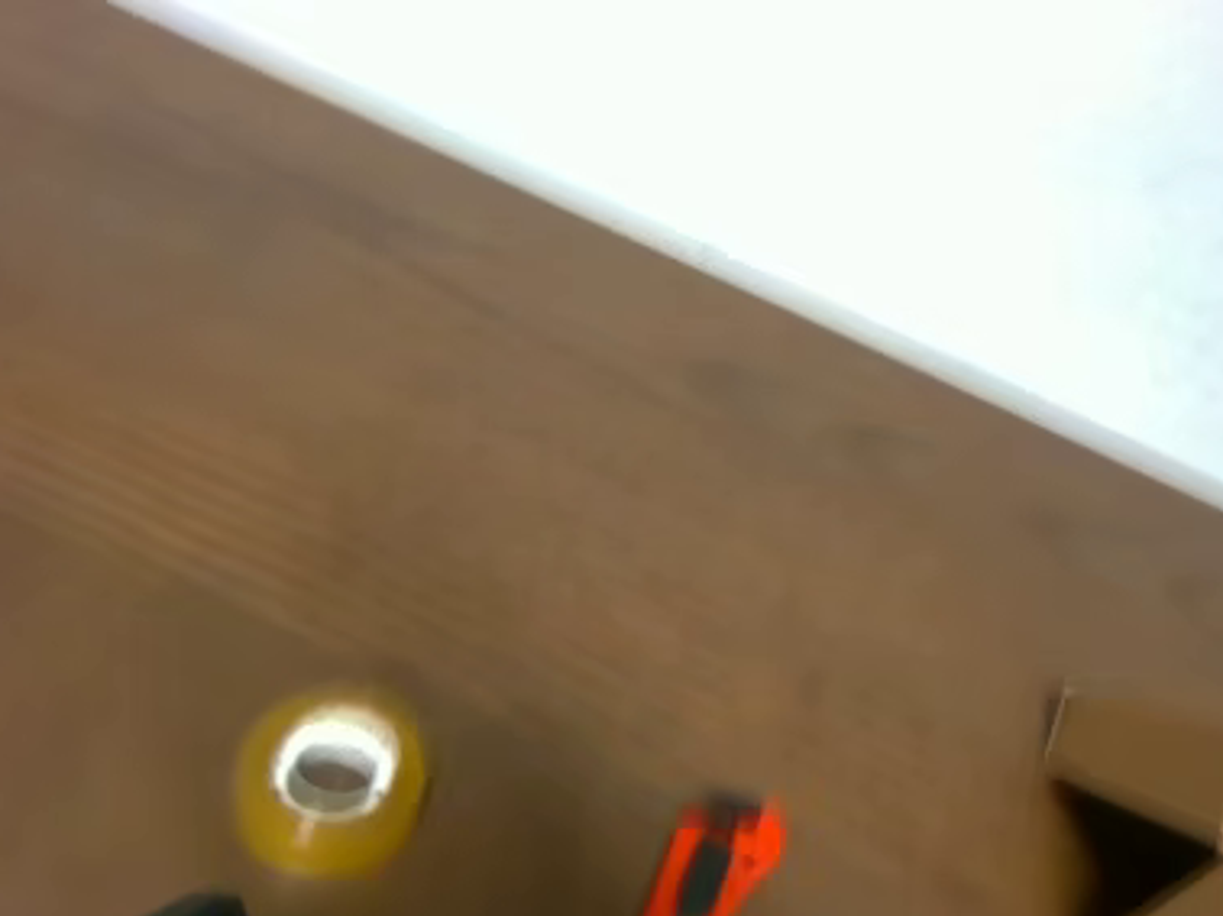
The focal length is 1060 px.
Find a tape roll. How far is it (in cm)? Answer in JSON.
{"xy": [328, 755], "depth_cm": 33.6}
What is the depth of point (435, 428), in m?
0.458
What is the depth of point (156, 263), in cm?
46.6
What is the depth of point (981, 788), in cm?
43.1
